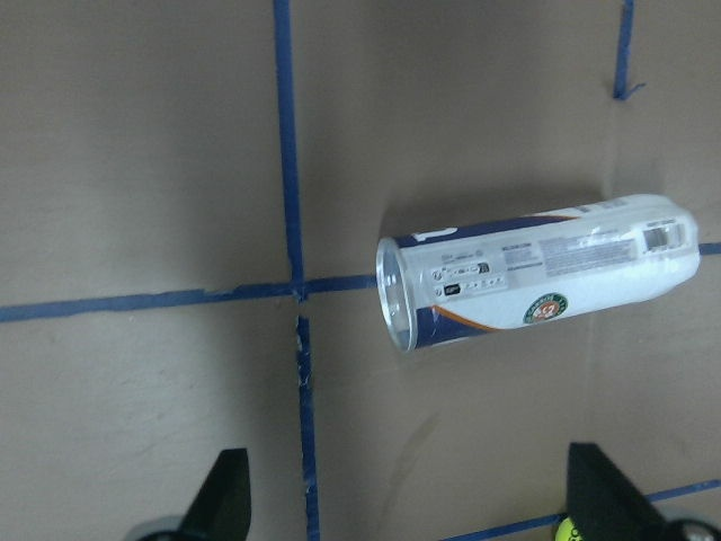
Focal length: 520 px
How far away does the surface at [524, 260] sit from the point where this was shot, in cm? Depth: 32.2 cm.
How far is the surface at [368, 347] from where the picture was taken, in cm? Close to 38.8 cm.
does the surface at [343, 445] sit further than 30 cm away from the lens Yes.
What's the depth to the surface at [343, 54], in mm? Maybe 334 mm.
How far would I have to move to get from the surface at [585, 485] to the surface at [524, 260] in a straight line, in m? It comes to 0.202 m.
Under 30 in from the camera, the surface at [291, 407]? Yes.
